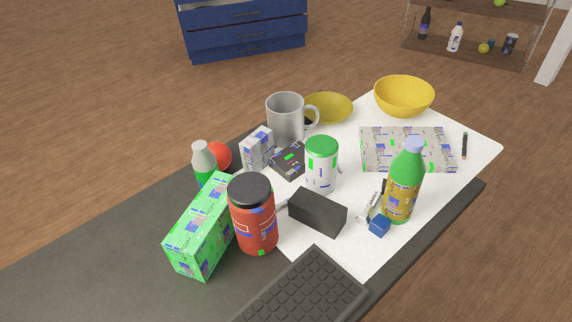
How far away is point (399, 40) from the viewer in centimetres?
249.2

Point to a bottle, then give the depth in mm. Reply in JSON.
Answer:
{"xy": [404, 182], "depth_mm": 611}

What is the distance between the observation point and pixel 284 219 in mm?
720

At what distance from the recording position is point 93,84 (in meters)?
2.264

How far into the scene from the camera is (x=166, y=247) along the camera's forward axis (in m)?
0.585

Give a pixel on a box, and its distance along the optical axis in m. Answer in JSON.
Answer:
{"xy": [289, 161], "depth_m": 0.799}

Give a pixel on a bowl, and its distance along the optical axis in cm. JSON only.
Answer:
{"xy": [329, 107], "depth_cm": 96.9}

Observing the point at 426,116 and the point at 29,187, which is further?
the point at 29,187

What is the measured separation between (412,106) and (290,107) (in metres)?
0.335

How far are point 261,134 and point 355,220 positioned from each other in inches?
10.54

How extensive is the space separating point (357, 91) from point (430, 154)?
1336mm

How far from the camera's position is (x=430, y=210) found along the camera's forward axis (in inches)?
28.21

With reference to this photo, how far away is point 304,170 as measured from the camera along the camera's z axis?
0.801m

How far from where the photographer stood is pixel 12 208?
1.583m

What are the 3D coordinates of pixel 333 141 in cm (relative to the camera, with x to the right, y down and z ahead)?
(9.2, -3.7, 69.6)

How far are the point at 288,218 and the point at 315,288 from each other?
163 mm

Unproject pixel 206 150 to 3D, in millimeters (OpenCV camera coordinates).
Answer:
(-154, -20, 699)

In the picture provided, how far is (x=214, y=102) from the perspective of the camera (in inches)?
81.57

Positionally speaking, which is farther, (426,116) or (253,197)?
(426,116)

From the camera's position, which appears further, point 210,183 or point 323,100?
point 323,100
